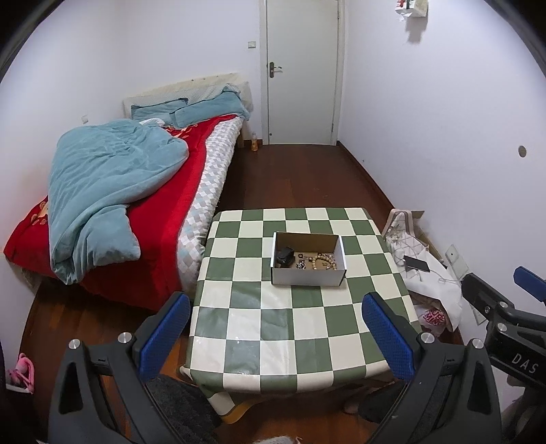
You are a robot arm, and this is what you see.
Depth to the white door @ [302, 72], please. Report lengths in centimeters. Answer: approximately 180.5 centimeters
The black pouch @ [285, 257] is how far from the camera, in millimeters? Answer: approximately 515 millimeters
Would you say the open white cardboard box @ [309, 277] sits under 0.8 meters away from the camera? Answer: yes
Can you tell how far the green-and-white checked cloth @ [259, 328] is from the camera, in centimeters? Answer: approximately 43.0 centimeters
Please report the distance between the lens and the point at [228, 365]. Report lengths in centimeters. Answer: approximately 36.4 centimeters
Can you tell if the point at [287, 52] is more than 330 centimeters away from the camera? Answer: no
